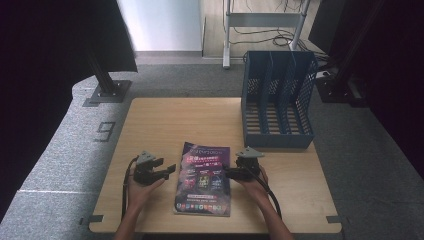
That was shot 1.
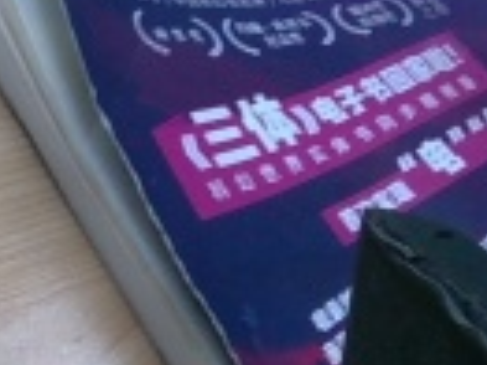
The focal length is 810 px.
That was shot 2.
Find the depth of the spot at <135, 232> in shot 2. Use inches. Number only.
6.5
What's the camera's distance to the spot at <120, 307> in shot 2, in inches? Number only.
6.7
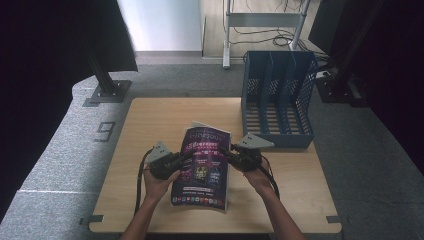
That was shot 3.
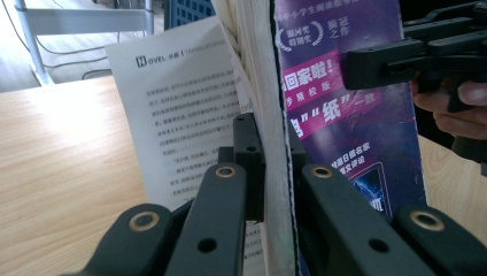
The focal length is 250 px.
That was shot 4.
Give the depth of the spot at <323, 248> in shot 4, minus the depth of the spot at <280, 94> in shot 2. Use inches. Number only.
-6.2
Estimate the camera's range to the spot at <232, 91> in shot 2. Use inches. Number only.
8.2
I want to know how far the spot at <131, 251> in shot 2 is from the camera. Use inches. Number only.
6.5
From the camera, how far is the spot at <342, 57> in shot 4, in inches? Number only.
6.1
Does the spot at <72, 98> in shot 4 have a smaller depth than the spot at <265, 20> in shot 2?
No
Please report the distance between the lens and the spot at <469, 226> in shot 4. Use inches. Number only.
11.7
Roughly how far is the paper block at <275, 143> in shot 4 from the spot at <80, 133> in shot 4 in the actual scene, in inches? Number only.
12.6
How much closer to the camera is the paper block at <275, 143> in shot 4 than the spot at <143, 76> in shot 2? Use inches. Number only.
4.4
